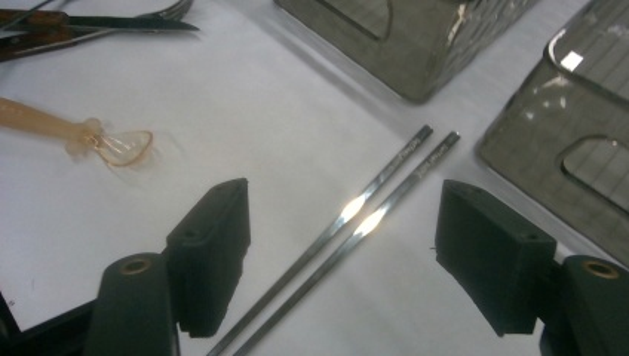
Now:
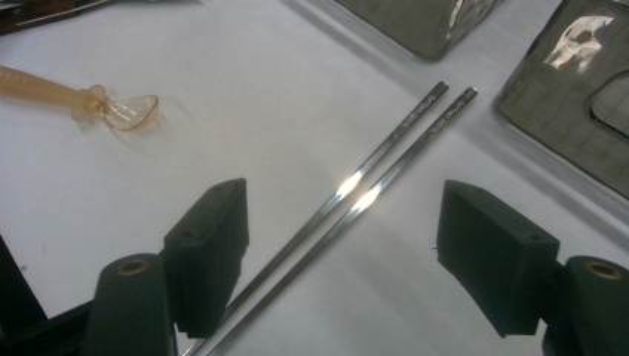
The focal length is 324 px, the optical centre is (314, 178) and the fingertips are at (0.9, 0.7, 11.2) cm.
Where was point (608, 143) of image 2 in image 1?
[578, 193]
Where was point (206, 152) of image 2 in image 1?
[199, 187]
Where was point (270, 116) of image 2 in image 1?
[262, 153]
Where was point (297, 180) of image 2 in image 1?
[290, 215]
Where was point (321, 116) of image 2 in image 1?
[311, 154]
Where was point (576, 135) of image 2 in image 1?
[550, 183]
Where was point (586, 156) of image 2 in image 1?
[559, 203]
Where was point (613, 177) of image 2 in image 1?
[584, 224]
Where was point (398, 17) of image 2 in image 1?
[386, 60]
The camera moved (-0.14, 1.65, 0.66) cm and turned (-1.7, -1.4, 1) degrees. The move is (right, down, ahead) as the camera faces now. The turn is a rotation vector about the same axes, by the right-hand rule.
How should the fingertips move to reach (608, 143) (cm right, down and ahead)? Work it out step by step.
Match in image 1: (578, 193)
Lens distortion: small
Corrected for the turn = (578, 193) rotated by (1.7, 1.4, -1) degrees = (591, 179)
Parallax in y = 179 − 143 = 36 px
Pixels from centre = 179 − 178 = 1 px
Depth = (focal length × move down − pixels from centre × move ahead) / parallax = (324 × 1.65 − 1 × 0.66) / 36 = (534.6 − 0.66) / 36 = 533.94 / 36 = 14.8 cm
Right of the camera ≈ 13.6 cm
Down from the camera ≈ -1.6 cm
From the fingertips = (right, down, depth) − fingertips = (13.6, -1.6, 14.8) − (0.9, 0.7, 11.2) = (12.7, -2.3, 3.6) cm
Between the fingers? no
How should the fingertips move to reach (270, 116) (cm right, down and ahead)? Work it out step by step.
Match in image 1: (262, 153)
Lens distortion: small
Corrected for the turn = (262, 153) rotated by (1.7, 1.4, -1) degrees = (269, 144)
Parallax in y = 144 − 116 = 28 px
Pixels from centre = 144 − 178 = -34 px
Depth = (focal length × move down − pixels from centre × move ahead) / parallax = (324 × 1.65 − (-34) × 0.66) / 28 = (534.6 − (-22.44)) / 28 = 557.04 / 28 = 19.9 cm
Right of the camera = (x − centre x) × depth / focal length = (270 − 314) × 19.9 / 324 = -2.7 cm
Down from the camera = (y − centre y) × depth / focal length = (116 − 178) × 19.9 / 324 = -3.8 cm
From the fingertips = (right, down, depth) − fingertips = (-2.7, -3.8, 19.9) − (0.9, 0.7, 11.2) = (-3.6, -4.5, 8.7) cm
Between the fingers? no
